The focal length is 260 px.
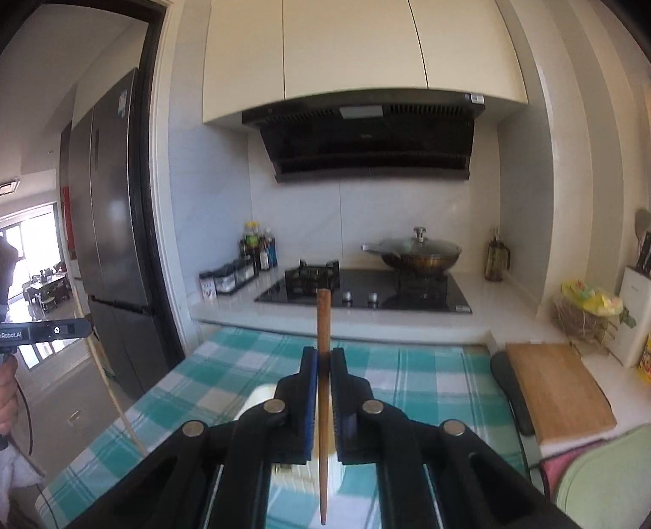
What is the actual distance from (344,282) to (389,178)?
529 millimetres

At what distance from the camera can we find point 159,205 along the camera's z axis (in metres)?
0.750

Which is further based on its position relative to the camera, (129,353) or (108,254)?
(129,353)

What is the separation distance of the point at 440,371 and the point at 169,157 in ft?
3.557

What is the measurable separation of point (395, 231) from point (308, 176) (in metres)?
0.483

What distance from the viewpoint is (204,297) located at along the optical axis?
952 mm

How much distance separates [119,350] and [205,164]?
3.852ft

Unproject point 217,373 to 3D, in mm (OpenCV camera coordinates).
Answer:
(-288, 286, 613)

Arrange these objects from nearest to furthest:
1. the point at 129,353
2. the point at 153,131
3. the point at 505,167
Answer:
the point at 153,131
the point at 505,167
the point at 129,353

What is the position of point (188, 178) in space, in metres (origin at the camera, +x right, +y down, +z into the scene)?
(-0.523, -0.340, 0.880)

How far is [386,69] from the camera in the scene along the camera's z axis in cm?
69.3

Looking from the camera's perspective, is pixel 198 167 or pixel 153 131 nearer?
pixel 153 131

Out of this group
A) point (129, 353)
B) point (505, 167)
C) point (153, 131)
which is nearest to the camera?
point (153, 131)

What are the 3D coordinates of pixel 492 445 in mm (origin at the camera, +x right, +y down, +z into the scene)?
(318, 329, 328)

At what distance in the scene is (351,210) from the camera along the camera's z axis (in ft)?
4.087

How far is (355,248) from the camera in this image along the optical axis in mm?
1288

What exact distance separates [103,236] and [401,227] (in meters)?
1.438

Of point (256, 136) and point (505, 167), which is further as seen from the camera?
point (256, 136)

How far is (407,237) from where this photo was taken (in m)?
1.208

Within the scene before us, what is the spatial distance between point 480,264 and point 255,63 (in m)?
1.345

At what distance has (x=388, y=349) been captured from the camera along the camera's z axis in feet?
2.271

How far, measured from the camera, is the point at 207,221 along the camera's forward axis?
1012 millimetres

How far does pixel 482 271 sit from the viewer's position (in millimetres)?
1133
